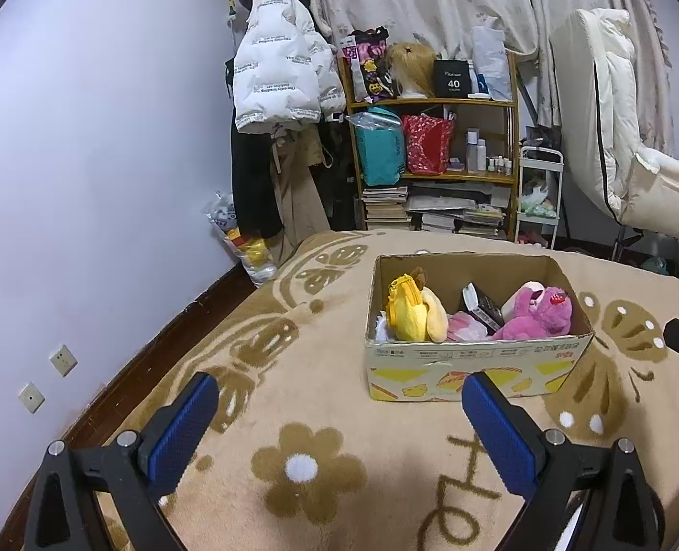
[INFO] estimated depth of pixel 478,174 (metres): 1.109
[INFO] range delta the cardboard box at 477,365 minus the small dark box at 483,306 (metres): -0.082
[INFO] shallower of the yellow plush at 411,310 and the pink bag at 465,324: yellow plush
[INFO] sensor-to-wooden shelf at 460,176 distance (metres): 1.105
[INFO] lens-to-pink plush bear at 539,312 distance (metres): 0.266
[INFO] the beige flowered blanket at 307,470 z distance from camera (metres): 0.253
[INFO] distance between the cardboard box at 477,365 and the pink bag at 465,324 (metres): 0.081
